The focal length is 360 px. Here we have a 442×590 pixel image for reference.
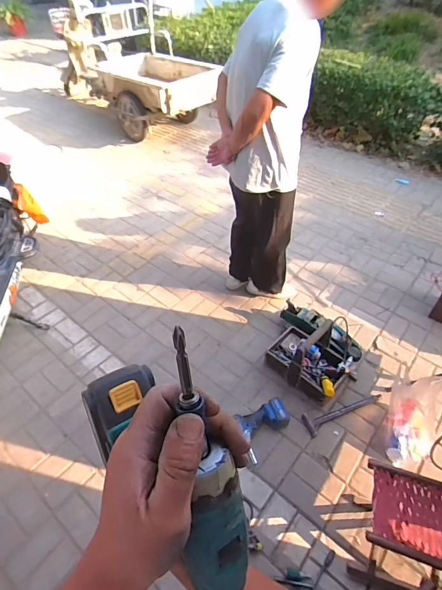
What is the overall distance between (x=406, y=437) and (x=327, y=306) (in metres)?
0.730

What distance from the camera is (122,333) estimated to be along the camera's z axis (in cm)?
184.2

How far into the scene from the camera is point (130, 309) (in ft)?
6.455

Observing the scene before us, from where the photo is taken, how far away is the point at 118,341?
5.952ft

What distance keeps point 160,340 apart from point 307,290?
2.800 feet

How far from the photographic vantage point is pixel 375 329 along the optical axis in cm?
180.3

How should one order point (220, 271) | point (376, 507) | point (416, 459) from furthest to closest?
point (220, 271) → point (416, 459) → point (376, 507)

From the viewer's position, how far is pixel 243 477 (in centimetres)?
136.4

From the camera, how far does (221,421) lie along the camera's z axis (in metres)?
0.242

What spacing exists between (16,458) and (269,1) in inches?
73.54

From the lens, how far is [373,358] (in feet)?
5.456

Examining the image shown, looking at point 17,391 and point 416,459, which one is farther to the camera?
point 17,391

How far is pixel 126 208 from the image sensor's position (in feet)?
8.514

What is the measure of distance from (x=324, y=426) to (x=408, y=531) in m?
0.498

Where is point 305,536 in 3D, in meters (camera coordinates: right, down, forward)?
(0.294, 0.843, 1.257)

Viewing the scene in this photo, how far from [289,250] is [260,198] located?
2.472 ft

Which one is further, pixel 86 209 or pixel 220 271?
pixel 86 209

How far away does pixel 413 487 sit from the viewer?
3.642 ft

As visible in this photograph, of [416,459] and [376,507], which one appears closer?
[376,507]

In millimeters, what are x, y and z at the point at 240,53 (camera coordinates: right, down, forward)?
(68, -843, 1253)

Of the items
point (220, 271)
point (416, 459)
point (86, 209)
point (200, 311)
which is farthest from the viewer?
point (86, 209)

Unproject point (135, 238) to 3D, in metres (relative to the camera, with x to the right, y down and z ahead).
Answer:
(-0.563, -0.374, 2.365)

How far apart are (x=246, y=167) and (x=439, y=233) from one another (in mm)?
1524
